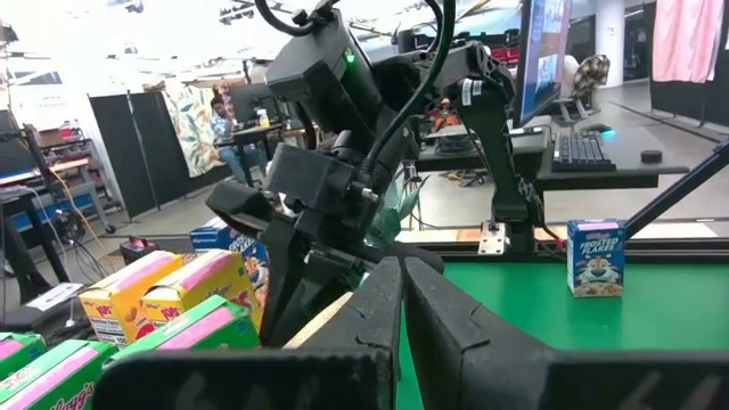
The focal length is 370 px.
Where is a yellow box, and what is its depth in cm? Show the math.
Pixel: (213, 275)
Edge pixels: (153, 286), (254, 290)
Span in pixels = sqrt((254 - 153)**2 + (290 - 286)**2) = 101 px
Actual span ~ 8.4 cm
Distance from the camera = focal length * actual span / span in pixels = 370 * 8.4 / 101 = 30.8 cm
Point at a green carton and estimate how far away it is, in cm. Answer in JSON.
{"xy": [51, 385], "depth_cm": 19.2}
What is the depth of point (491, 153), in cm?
61.4
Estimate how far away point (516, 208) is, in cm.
69.8
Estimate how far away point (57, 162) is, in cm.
438.4
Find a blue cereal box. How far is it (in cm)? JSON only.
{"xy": [596, 235], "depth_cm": 57.0}
